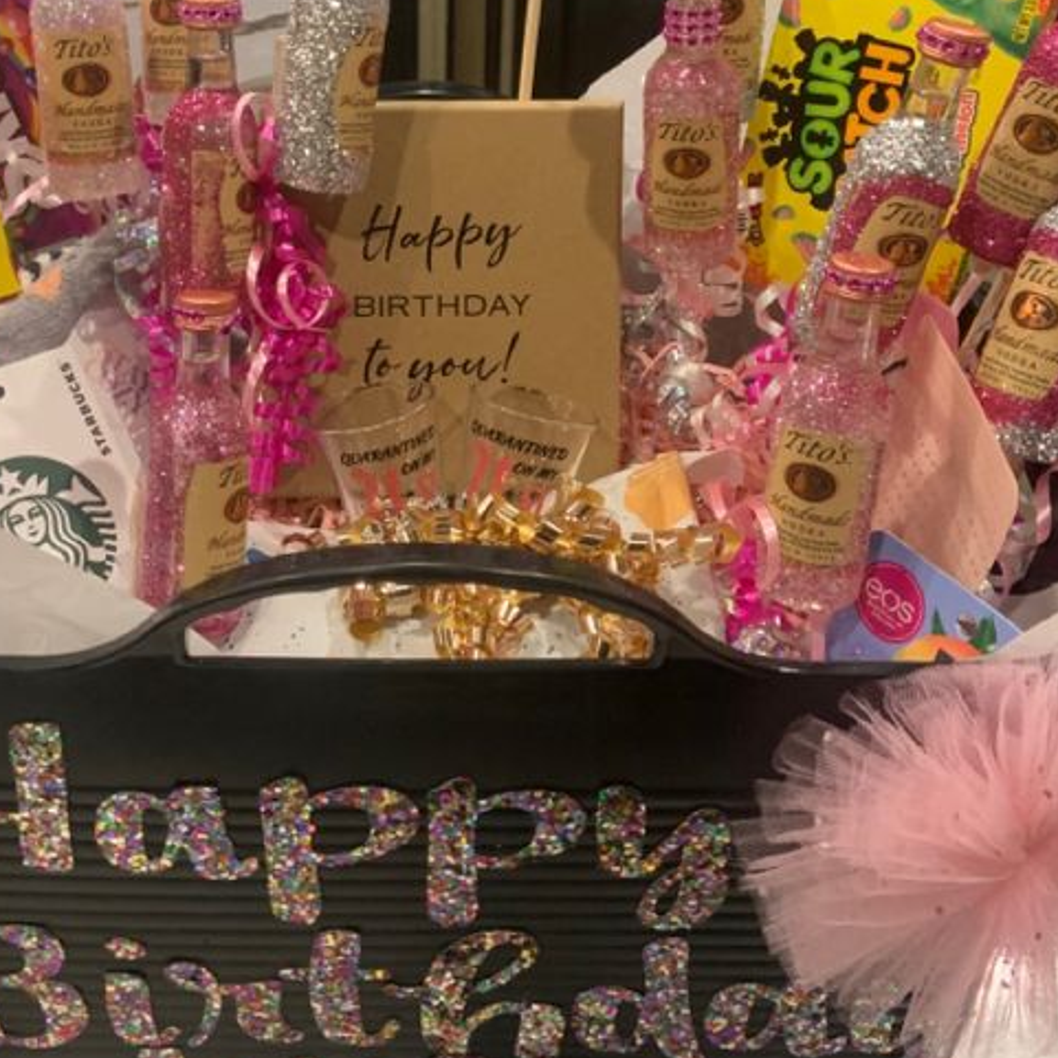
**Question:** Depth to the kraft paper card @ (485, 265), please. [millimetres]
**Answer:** 756 millimetres

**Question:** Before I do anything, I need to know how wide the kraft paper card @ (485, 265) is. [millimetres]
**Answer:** 99 millimetres

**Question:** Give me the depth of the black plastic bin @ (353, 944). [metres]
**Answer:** 0.571 metres

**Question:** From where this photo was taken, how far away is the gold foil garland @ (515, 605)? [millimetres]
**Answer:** 632 millimetres

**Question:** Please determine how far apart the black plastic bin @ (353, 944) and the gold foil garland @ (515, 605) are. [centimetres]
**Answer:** 11.0 centimetres

